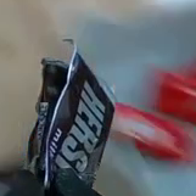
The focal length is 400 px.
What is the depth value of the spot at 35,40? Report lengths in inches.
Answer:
Roughly 12.8 in.
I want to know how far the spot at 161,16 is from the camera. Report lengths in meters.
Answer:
Around 0.305 m.
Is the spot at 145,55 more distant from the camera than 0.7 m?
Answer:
No
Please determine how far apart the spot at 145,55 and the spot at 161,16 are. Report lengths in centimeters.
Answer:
Close to 4.0 cm.
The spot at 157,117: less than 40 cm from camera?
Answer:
Yes
